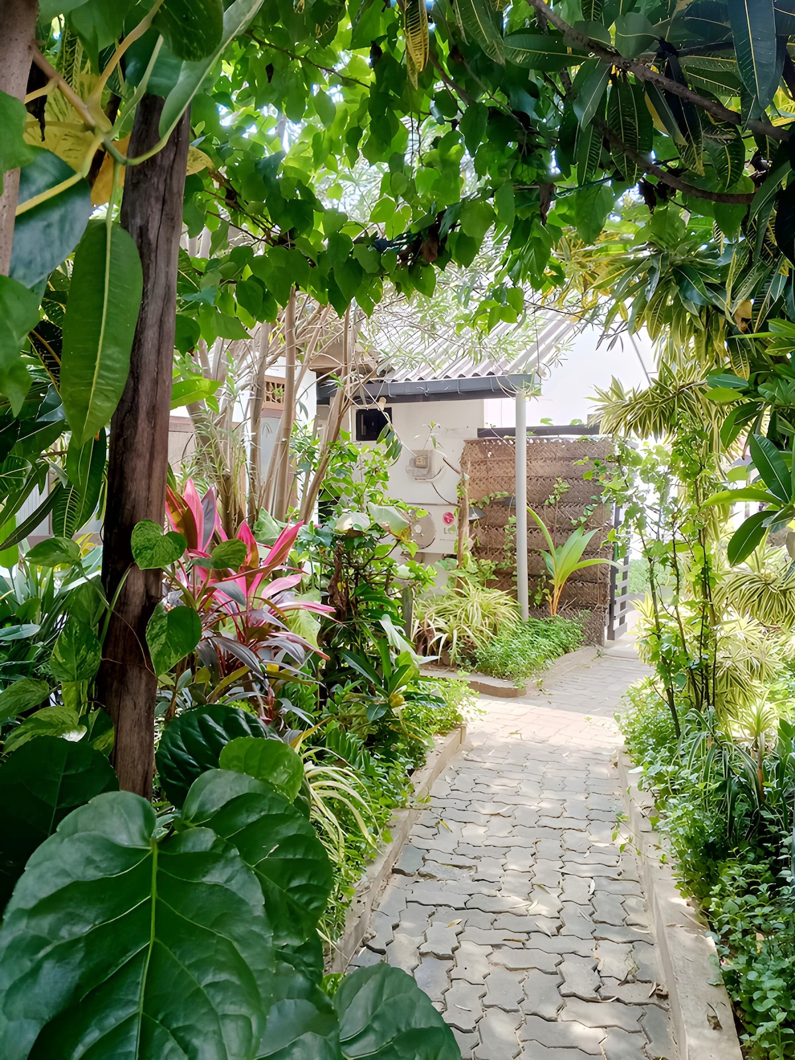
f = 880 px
> Measure the interlocking paver stone at (562, 1035) to the large green leaf at (99, 326), straight line.
A. 257.0 centimetres
B. 515.3 centimetres
A
> closer one? the large green leaf at (99, 326) / the interlocking paver stone at (562, 1035)
A. the large green leaf
B. the interlocking paver stone
A
> how far apart the spot at (311, 899) and the spot at (163, 256)
A. 81.0 centimetres
B. 44.9 centimetres
A
> Camera distance of the spot at (311, 899)?
A. 207.8 centimetres
B. 102.7 centimetres
B
> If you stretched a string from the spot at (124, 839) straight to the spot at (294, 890), how long would it be?
A. 38.0 centimetres
B. 20.5 centimetres
B
> Relative to the camera, is the spot at (124, 839) farther off than the spot at (163, 256)?
A. Yes
B. No
B
> The spot at (294, 890) closer than 78 centimetres to the lens?
A. Yes
B. No
B
